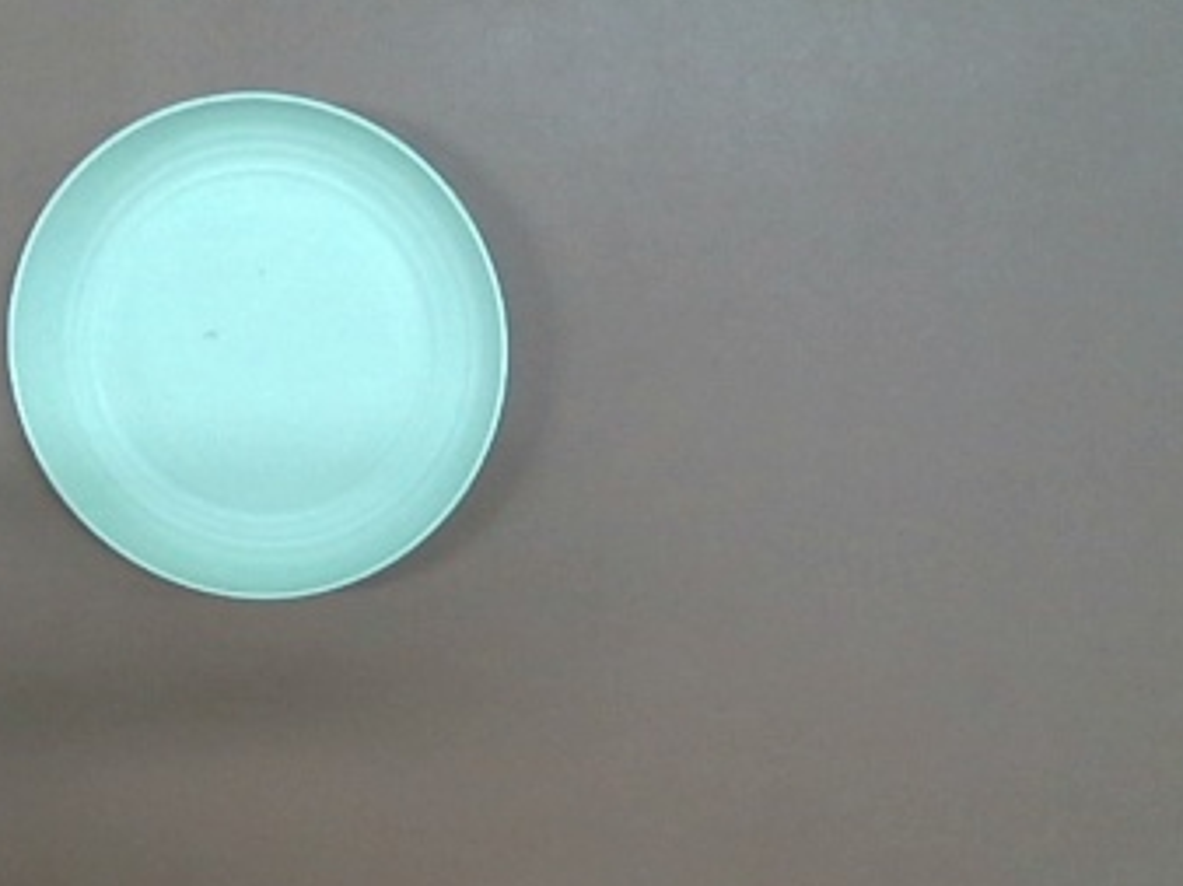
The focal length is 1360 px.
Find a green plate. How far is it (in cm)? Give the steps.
Pixel: (253, 302)
Edges: (259, 96), (259, 597)
Apparent size = 597 − 96 = 501 px
True size ≈ 22.2 cm
Depth = focal length × true size ÷ apparent size = 1360 × 22.2 ÷ 501 = 60.3 cm
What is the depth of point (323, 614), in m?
0.66
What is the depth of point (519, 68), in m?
0.59
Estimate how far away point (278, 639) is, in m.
0.67
